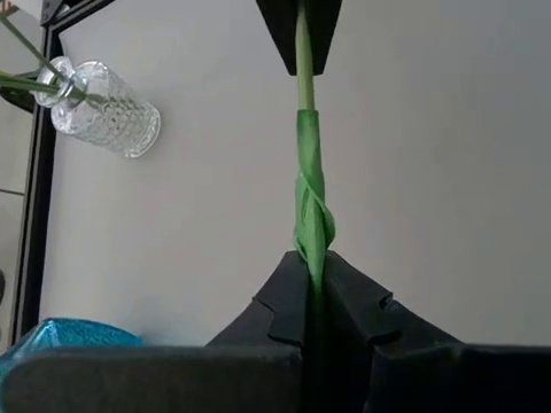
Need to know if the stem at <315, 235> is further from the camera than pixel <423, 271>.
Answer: No.
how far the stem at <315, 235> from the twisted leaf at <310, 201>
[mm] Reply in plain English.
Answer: The estimated distance from the twisted leaf at <310, 201> to the stem at <315, 235> is 9 mm.
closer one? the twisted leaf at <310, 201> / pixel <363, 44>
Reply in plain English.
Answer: Measured from the camera, the closer of the twisted leaf at <310, 201> and pixel <363, 44> is the twisted leaf at <310, 201>.
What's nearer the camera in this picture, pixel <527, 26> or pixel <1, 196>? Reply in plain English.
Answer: Between pixel <527, 26> and pixel <1, 196>, the one that comes first in depth is pixel <527, 26>.
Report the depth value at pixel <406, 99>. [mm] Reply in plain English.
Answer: The distance between the lens and pixel <406, 99> is 273 mm.
